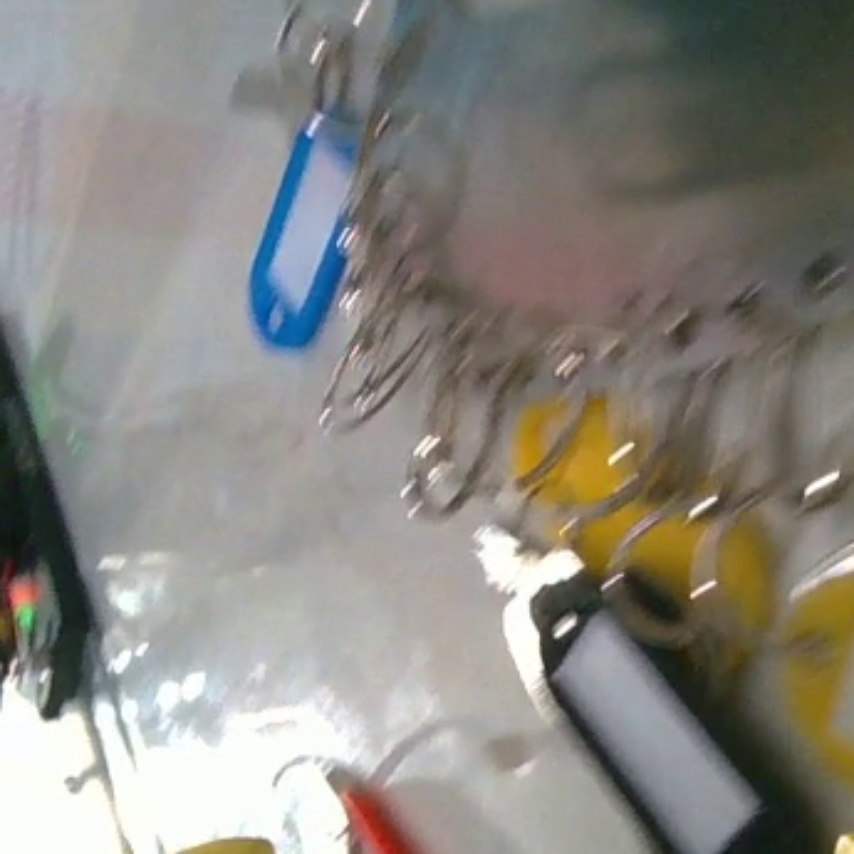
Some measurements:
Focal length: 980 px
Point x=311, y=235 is 0 inches above the table.
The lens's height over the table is 3 inches.
